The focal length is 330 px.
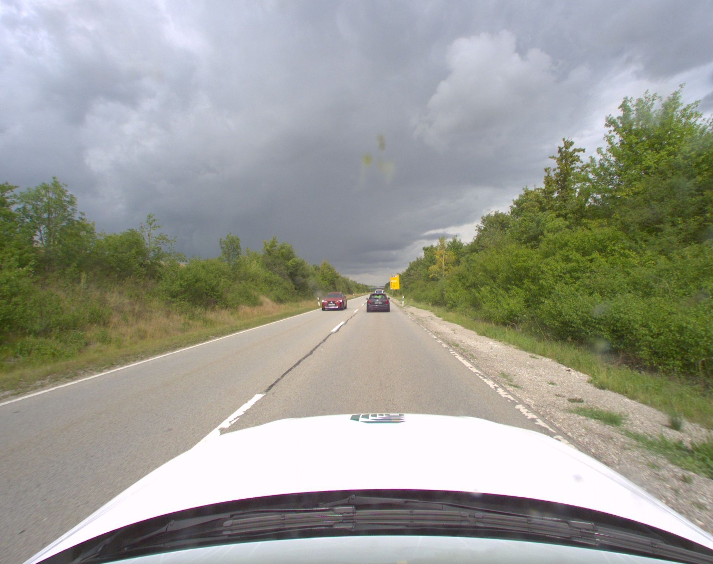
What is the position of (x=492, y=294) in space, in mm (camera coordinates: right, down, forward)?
(6534, 584, 15481)

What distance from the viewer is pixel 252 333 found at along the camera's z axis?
1278 cm

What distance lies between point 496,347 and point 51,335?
12.9 meters

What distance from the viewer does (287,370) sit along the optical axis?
6467mm

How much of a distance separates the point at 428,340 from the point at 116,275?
15.7 metres

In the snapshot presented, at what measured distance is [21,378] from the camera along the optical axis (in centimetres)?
666

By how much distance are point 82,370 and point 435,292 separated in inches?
1074

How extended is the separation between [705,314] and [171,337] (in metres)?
15.4

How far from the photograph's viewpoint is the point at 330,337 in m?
10.8

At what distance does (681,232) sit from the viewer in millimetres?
8294

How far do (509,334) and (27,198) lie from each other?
18.7m

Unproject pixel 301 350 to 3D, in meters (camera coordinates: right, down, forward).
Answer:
(-1.43, 1.76, 8.70)

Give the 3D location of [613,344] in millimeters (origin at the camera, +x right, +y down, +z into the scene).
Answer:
(5956, 1430, 7318)

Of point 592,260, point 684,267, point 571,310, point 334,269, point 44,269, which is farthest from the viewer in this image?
point 334,269

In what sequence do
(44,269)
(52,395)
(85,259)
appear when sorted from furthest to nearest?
(85,259) > (44,269) > (52,395)

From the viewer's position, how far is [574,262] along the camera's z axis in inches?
399

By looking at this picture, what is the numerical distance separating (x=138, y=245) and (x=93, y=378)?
14.2 meters

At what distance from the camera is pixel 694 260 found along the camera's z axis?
21.3 ft

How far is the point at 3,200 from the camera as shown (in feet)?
42.1

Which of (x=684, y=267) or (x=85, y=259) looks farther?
(x=85, y=259)

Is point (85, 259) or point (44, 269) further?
point (85, 259)

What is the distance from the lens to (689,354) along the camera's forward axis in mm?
5447
